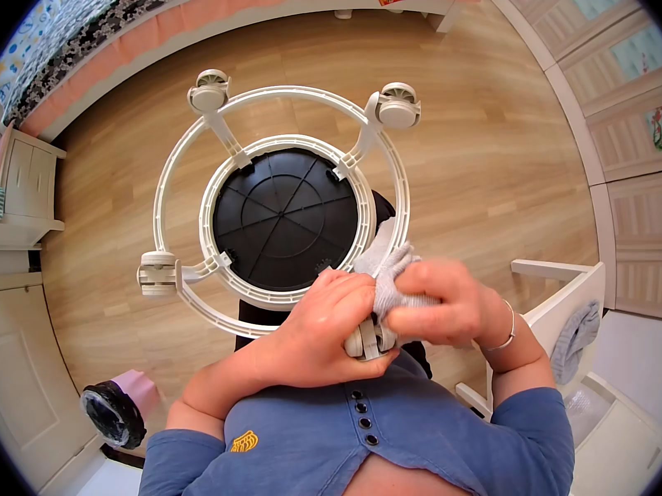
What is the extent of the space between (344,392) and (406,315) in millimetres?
115

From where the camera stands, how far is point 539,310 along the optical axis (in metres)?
0.421

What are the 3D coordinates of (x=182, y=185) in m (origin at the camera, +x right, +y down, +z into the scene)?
(-0.673, -0.280, 0.982)

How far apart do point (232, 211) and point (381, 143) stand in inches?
8.61

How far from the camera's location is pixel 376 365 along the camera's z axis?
17.8 cm

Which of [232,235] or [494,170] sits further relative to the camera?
[494,170]

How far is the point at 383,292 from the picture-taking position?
0.556ft

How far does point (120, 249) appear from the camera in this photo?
753 mm

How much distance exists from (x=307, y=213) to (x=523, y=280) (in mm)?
1119

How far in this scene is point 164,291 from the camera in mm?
180

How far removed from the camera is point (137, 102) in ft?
2.873

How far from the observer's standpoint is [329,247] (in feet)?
1.092

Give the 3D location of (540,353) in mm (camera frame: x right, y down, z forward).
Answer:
(270, 137, 224)

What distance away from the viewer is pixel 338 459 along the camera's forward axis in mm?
134

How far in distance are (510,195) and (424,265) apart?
3.401 ft

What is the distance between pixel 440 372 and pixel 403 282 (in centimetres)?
101.4

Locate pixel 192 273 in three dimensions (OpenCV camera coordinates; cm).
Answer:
(-17.2, 3.2, 28.2)

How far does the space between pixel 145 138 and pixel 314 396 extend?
1132 millimetres

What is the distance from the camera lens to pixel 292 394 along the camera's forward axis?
208 millimetres
